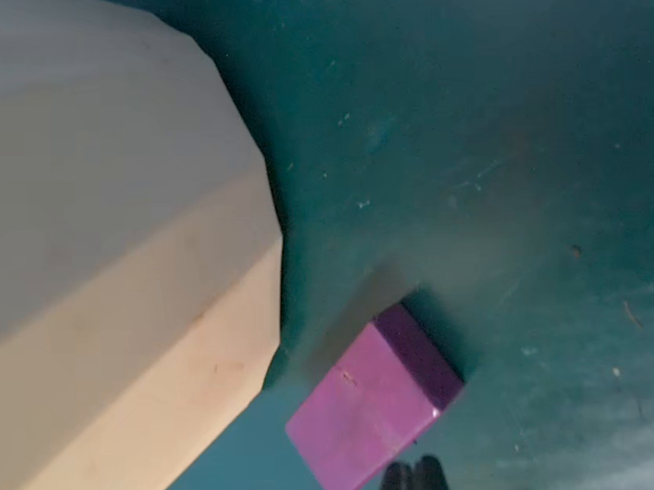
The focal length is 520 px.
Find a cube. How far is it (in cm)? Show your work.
Location: (392, 385)
Endpoints: (332, 367), (406, 446)
Span in the image = sqrt((406 - 332)^2 + (446 - 367)^2) = 108 px
True span ≈ 2.8 cm
Depth = focal length * true span / span in the image = 520 * 2.8 / 108 = 13.5 cm
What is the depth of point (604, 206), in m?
0.11
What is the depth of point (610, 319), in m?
0.12
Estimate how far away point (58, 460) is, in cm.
11.0
